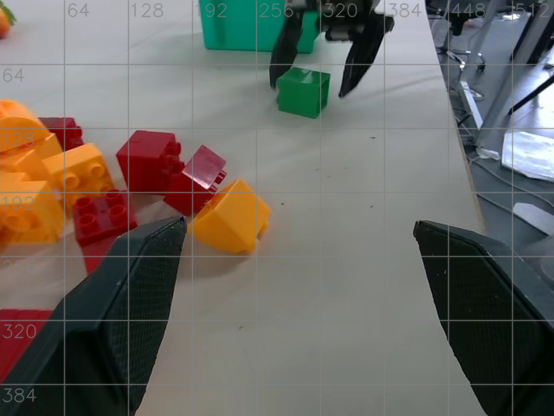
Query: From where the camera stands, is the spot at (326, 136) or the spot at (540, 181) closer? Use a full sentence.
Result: Comparing how far the spot at (326, 136) and the spot at (540, 181) are from the camera, the nearer is the spot at (326, 136).
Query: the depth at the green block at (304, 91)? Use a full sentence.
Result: The range from the camera to the green block at (304, 91) is 29.5cm.
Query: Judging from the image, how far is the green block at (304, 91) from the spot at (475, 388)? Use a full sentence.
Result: Going straight from the green block at (304, 91) to the spot at (475, 388) covers 26.4cm.
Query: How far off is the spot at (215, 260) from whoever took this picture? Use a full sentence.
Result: Relative to the camera, the spot at (215, 260) sits at a depth of 17.9cm.
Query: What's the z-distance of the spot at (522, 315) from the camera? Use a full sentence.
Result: The range from the camera to the spot at (522, 315) is 6.1cm.
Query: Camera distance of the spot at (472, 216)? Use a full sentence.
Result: The photo places the spot at (472, 216) at a depth of 21.3cm.
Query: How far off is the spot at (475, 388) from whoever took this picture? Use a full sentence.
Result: The camera sees the spot at (475, 388) at a depth of 7.2cm.
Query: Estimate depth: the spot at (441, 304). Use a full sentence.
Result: From the viewpoint of this photo, the spot at (441, 304) is 8.8cm away.
